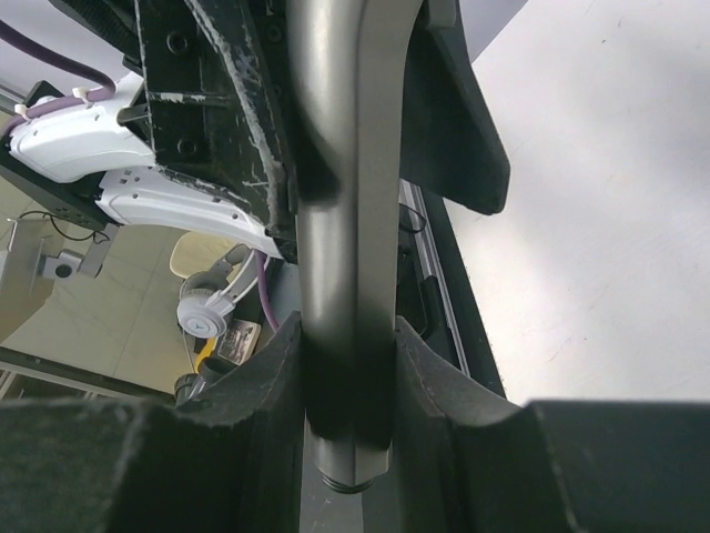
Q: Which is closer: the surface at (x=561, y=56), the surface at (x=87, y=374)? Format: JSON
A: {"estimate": "surface at (x=561, y=56)"}
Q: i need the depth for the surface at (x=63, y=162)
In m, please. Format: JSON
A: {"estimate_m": 0.372}
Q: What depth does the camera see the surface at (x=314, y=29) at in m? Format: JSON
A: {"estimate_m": 0.085}
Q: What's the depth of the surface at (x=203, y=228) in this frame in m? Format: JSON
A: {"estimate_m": 0.449}
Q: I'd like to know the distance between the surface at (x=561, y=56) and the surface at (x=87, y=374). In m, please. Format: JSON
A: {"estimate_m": 2.684}
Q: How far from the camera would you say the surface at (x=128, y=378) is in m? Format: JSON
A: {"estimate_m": 2.453}
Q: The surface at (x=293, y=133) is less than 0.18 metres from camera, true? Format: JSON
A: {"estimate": true}
